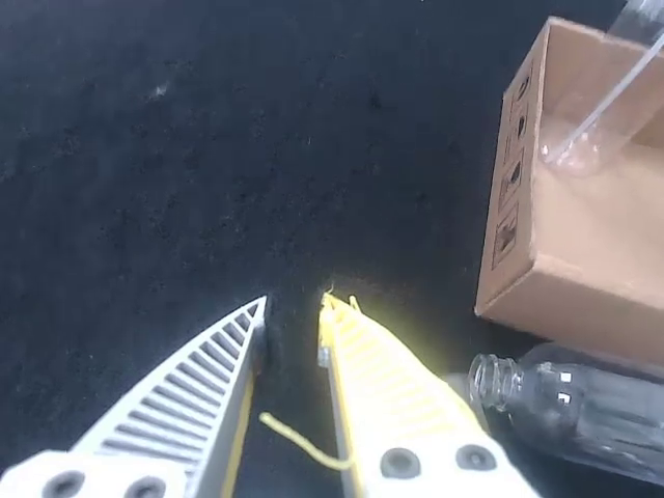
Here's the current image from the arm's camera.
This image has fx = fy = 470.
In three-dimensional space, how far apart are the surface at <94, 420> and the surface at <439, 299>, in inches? about 5.9 in
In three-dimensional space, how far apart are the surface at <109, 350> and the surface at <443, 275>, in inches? about 5.8 in
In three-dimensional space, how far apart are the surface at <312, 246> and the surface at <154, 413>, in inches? about 5.5 in
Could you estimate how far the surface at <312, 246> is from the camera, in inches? about 8.8 in
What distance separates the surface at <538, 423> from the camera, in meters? about 0.170 m
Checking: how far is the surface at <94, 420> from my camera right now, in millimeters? about 176 mm
